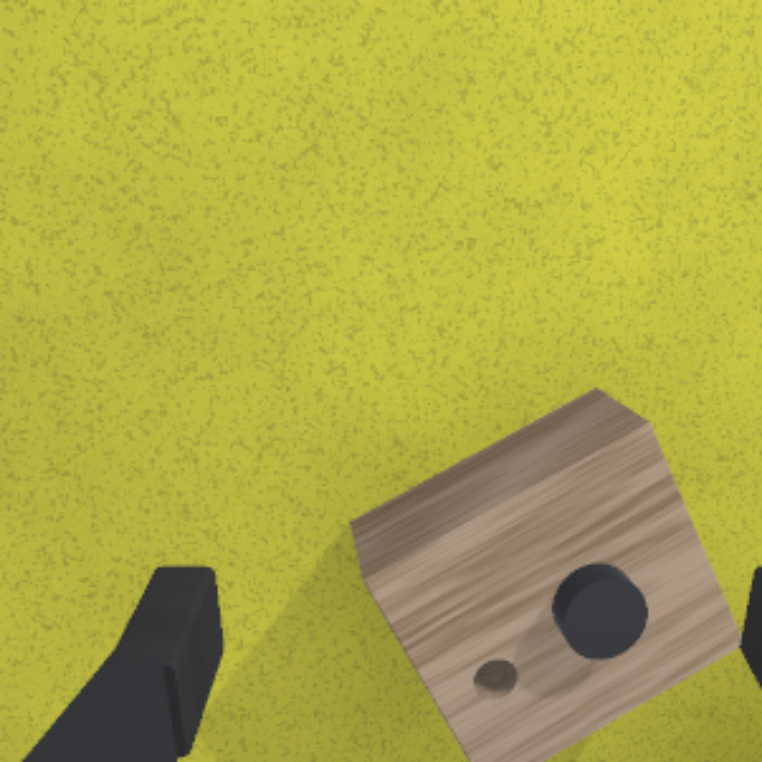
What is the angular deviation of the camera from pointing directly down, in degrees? 17°.
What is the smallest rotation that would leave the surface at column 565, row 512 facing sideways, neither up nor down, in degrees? 90°.
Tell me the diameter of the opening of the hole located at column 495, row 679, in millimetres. 10 millimetres.
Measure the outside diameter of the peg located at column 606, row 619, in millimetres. 19 millimetres.
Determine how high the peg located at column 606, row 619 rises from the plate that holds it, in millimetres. 7 millimetres.
